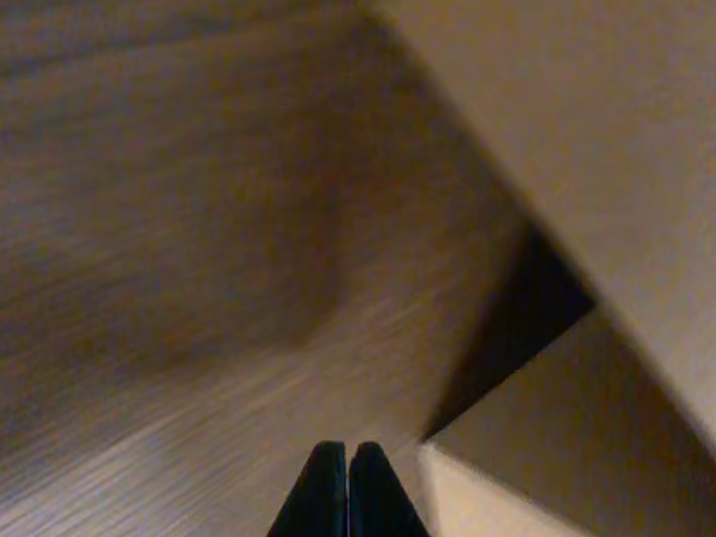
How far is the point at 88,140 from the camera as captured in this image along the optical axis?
0.269 ft

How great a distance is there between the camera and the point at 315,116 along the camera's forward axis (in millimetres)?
106

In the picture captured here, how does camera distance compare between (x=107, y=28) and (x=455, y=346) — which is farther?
(x=455, y=346)

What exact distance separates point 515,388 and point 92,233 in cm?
11.9

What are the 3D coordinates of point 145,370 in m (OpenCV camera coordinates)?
(-0.036, 0.017, 0.094)

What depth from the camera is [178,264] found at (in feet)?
0.31

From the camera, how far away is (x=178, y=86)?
0.09 meters

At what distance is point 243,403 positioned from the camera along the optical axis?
10.8cm

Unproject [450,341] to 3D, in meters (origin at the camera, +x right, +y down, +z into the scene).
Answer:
(0.024, 0.019, 0.143)

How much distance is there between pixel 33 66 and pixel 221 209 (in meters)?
0.03

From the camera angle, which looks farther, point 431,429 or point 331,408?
point 431,429

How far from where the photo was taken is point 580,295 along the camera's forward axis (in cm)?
18.1

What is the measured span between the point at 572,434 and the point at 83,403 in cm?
10.9

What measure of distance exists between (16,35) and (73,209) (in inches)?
0.95

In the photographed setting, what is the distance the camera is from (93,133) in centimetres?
8.2

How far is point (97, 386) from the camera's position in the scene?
0.09m

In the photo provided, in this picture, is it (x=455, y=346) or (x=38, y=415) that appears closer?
(x=38, y=415)

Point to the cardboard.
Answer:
[703, 186]
